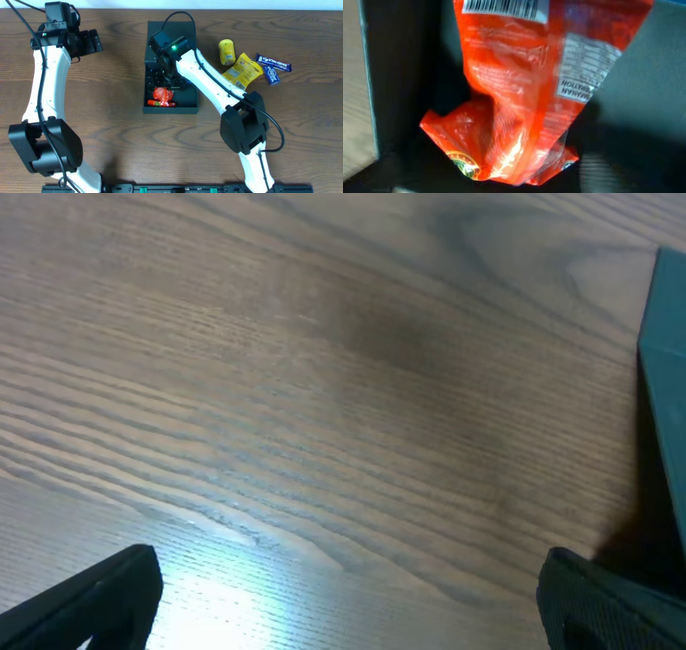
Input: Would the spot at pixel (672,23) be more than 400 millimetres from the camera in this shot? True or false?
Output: False.
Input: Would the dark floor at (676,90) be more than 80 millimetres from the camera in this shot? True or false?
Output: True.
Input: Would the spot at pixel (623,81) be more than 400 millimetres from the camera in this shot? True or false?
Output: False.
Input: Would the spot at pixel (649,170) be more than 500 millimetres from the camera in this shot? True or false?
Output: False.
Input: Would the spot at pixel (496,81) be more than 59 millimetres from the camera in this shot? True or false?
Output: True.
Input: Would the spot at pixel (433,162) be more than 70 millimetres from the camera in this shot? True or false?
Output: True.
